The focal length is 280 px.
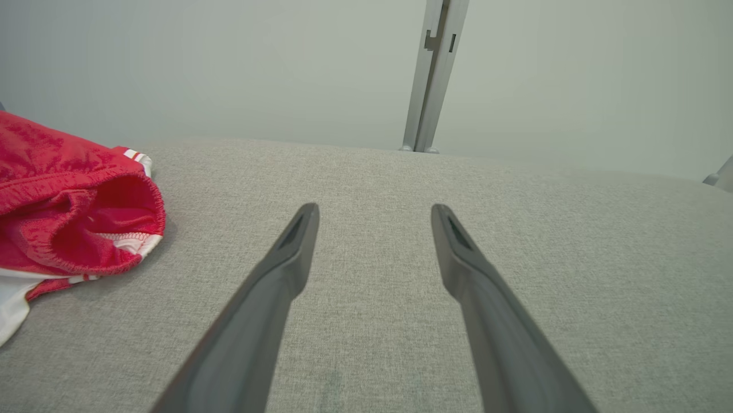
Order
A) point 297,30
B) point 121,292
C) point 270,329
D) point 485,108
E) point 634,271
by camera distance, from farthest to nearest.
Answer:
point 485,108 > point 297,30 > point 634,271 > point 121,292 > point 270,329

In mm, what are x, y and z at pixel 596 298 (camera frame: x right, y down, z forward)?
(188, 82, 220)

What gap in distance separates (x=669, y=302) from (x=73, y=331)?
45.2 cm

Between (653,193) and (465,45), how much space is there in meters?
0.42

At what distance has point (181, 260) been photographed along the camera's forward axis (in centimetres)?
21.7

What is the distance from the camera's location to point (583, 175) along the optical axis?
0.41 metres

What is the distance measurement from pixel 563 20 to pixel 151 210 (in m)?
0.77

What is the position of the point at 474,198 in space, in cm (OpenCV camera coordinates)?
(12.3, 0.0, 31.5)

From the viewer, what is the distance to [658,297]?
0.23 m

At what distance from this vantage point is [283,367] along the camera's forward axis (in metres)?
0.17

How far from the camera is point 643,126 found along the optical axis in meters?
0.70

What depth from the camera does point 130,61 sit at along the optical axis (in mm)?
567

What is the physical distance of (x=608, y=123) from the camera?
2.262 feet

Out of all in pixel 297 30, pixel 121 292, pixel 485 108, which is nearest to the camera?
pixel 121 292

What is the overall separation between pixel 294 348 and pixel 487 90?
2.169 ft

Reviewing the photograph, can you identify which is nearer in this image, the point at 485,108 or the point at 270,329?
the point at 270,329

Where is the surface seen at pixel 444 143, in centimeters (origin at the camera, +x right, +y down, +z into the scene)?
(20.0, -13.9, 71.6)

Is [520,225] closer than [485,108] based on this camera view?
Yes

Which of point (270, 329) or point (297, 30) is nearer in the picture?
point (270, 329)

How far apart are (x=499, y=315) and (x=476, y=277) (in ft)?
0.04

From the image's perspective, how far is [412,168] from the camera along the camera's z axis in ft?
1.19

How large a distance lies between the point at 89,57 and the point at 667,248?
1014mm

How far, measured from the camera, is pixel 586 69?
61.1 cm
